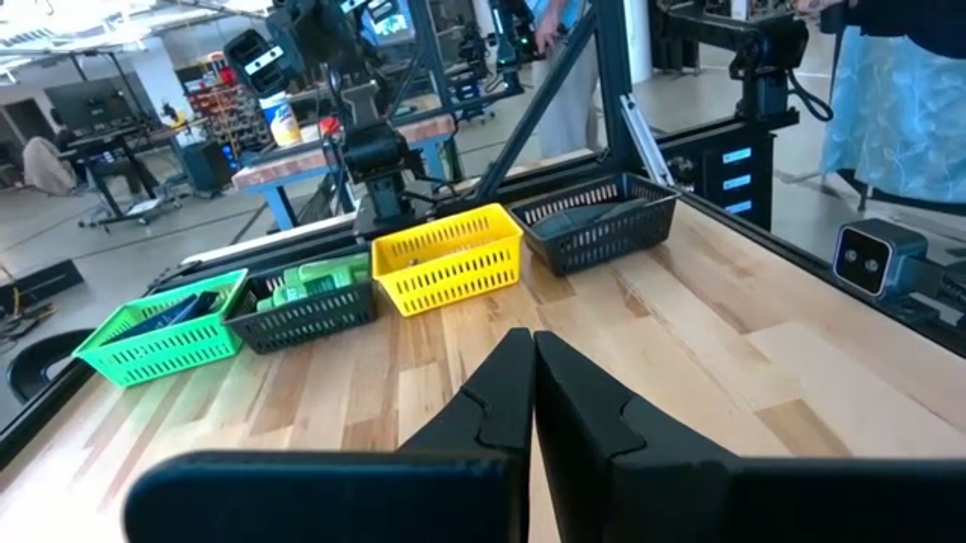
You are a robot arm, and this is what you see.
Question: ok so the blue gown and the yellow bin, which one is further away from the camera in this shot
Answer: The blue gown.

Question: Planning a pinch grasp: is the yellow bin narrower than the 70 millimetres finger gap?
Answer: No.

